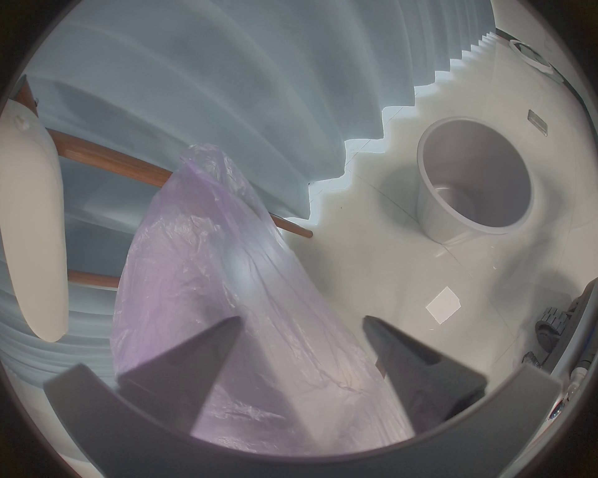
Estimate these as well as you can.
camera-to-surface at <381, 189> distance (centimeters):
46.8
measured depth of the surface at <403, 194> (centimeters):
43.0
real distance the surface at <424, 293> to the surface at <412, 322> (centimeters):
8.8
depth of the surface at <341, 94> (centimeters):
40.9
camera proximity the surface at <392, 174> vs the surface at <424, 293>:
surface at <424, 293>
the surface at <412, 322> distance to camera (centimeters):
36.6
